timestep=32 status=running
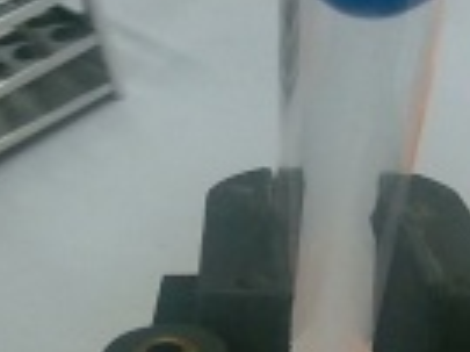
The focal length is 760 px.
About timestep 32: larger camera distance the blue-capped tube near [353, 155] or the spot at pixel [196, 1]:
The spot at pixel [196, 1]
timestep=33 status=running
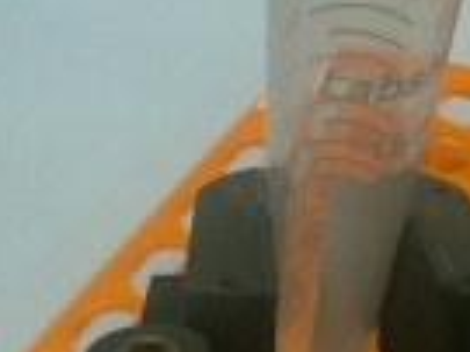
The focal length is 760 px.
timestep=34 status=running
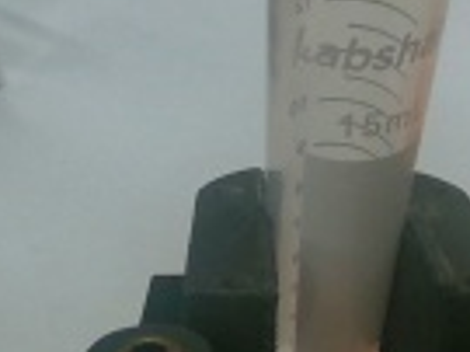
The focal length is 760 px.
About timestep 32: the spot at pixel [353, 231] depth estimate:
3.0 inches
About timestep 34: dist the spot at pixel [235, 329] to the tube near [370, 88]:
1.1 inches
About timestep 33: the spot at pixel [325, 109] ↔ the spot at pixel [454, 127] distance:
6.0 inches
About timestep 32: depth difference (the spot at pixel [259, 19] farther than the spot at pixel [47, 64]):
3.4 inches
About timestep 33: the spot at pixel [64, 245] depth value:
10.7 inches
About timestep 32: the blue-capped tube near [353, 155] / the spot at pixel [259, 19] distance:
16.9 inches
